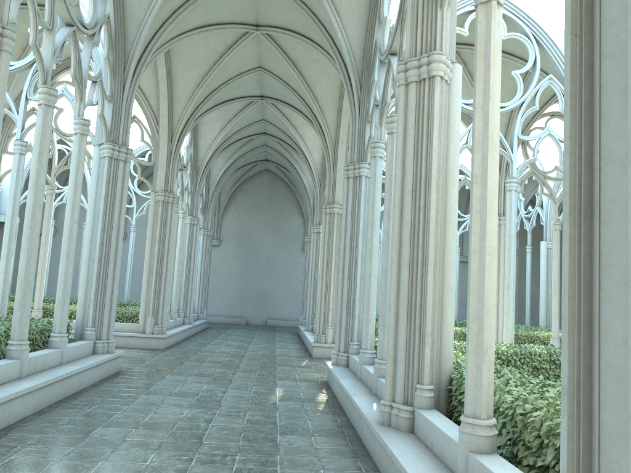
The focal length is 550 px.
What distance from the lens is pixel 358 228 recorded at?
995 cm

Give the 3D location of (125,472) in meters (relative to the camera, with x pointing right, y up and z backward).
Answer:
(-1.60, -1.99, -4.61)

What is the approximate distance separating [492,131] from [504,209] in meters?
11.9

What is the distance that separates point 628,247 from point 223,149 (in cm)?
1923

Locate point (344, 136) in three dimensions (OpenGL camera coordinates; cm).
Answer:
(77, 268, -1464)

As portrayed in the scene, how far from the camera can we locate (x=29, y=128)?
9918mm

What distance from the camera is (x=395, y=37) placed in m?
7.83

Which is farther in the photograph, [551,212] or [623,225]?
[551,212]

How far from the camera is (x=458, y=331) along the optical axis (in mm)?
15127

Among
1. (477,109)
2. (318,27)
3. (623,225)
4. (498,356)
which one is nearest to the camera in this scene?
(623,225)

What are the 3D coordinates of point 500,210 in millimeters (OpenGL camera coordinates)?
(5099, 724, -15099)

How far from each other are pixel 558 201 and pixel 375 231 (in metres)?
9.17

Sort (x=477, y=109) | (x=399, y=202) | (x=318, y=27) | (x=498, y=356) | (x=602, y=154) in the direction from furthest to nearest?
(x=318, y=27) → (x=498, y=356) → (x=399, y=202) → (x=477, y=109) → (x=602, y=154)

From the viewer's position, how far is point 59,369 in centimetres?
757

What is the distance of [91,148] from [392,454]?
77.1ft

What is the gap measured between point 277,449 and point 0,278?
265 inches

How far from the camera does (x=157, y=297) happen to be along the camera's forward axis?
14142 millimetres

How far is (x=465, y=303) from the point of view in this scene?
27.7 m

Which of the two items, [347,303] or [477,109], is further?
[347,303]

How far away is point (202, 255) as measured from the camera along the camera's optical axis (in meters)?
22.3

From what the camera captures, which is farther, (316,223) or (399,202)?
(316,223)

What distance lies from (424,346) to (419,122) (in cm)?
223

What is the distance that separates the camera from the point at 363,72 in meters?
10.2
